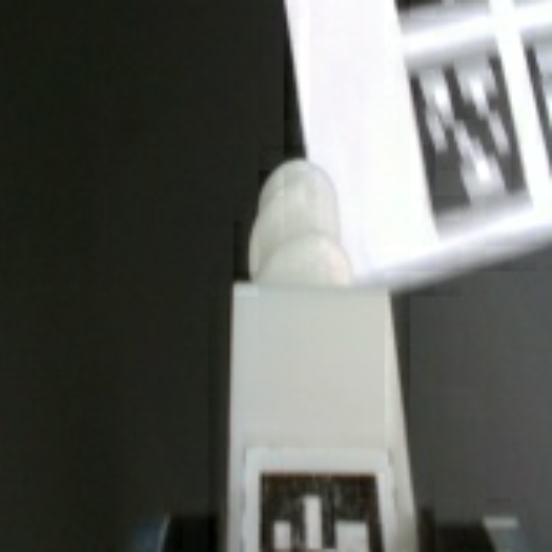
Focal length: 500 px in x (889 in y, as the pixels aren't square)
> Which sits further from the lens, the surface at <149, 477> or the surface at <326, 115>?
A) the surface at <149, 477>
B) the surface at <326, 115>
B
> does the surface at <184, 175> sit further than 9 centimetres away from the lens
A) No
B) Yes
B
> What distance separates the surface at <430, 29> from the camera?
A) 23.7 centimetres
B) 39.7 centimetres
A
